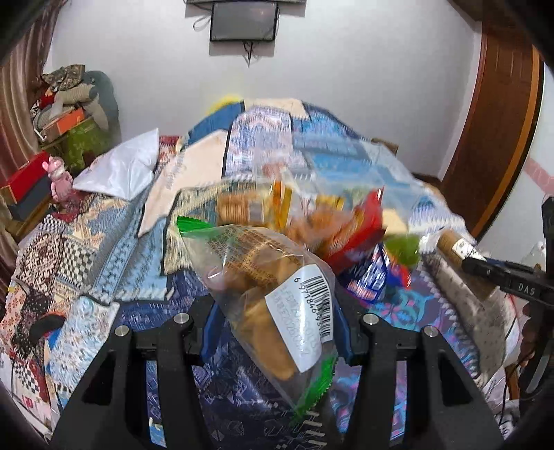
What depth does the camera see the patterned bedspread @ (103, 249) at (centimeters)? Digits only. 26.5
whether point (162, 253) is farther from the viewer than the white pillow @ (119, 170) no
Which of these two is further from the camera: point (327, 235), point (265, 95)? point (265, 95)
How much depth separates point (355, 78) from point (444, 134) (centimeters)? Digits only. 29.6
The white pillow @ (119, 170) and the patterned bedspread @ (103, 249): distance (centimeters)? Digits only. 57.4
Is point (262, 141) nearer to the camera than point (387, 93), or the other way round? point (262, 141)
